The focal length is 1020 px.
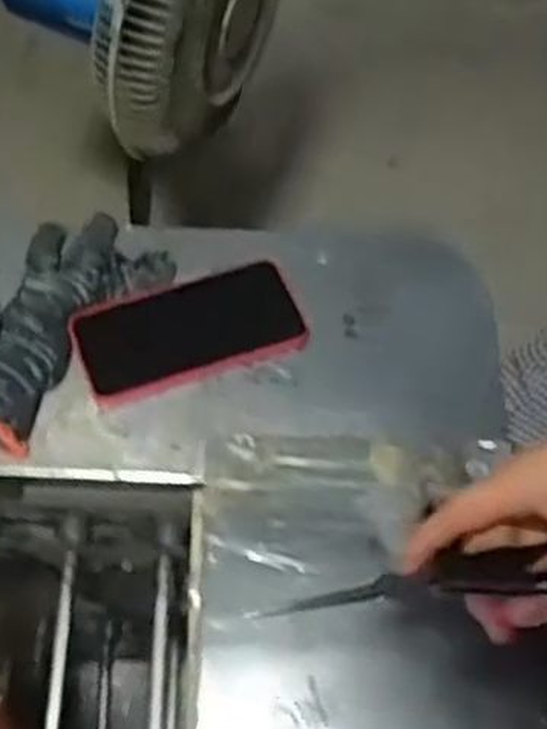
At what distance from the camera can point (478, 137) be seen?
2042 millimetres

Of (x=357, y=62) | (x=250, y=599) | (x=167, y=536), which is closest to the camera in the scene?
(x=250, y=599)

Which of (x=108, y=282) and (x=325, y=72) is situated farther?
(x=325, y=72)

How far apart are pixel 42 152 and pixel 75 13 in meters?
1.077

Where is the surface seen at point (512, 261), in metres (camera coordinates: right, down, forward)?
(0.517, -0.227, 2.269)

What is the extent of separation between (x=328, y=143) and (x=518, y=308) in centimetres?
62.5

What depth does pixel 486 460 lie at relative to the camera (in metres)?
0.709

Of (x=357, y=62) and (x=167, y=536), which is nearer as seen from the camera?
(x=167, y=536)

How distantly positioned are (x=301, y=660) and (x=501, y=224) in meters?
1.714

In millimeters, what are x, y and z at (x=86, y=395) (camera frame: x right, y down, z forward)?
(-128, 21, 690)

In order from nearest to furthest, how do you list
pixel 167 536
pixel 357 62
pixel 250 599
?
pixel 250 599
pixel 167 536
pixel 357 62

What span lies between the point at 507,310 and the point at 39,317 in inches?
70.75

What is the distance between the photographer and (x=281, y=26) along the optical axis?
1.739 m

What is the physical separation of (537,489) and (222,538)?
0.238 m

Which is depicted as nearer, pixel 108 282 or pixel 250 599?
pixel 250 599

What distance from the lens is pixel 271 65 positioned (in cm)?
181.8

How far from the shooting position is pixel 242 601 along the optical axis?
0.637 metres

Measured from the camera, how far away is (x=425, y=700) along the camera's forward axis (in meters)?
0.619

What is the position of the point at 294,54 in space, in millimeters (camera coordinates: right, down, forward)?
(37, -554, 1814)

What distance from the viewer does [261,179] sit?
6.652 ft

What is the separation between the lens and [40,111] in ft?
5.826

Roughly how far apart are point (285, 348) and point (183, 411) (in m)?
0.092

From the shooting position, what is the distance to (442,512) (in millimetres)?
498
